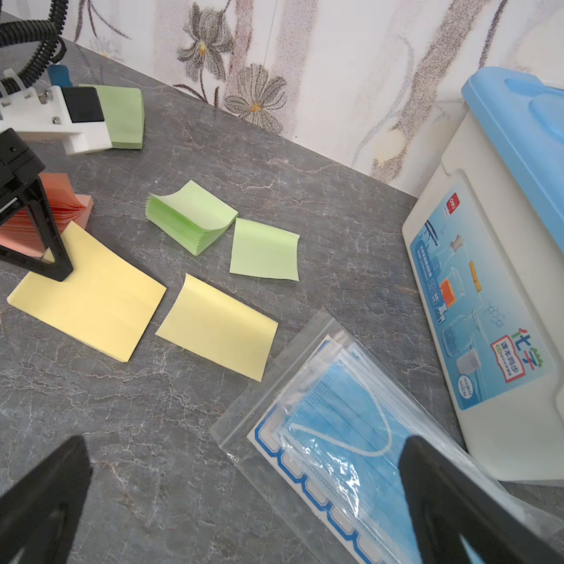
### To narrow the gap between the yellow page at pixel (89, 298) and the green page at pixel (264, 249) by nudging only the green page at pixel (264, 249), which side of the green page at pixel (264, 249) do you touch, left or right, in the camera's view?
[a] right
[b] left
[a] right

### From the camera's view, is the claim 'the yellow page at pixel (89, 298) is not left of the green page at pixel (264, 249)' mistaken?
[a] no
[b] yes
[b] yes

